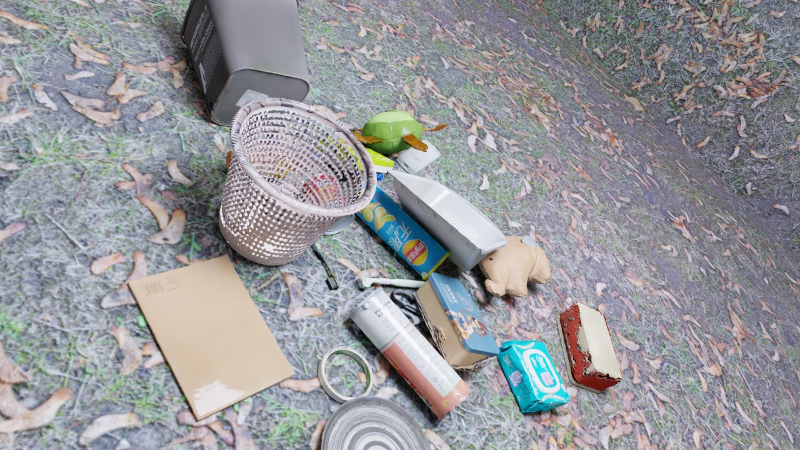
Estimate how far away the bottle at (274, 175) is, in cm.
99.5
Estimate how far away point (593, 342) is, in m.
1.119
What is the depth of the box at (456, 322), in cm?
98.3
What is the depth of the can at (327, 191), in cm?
101.8
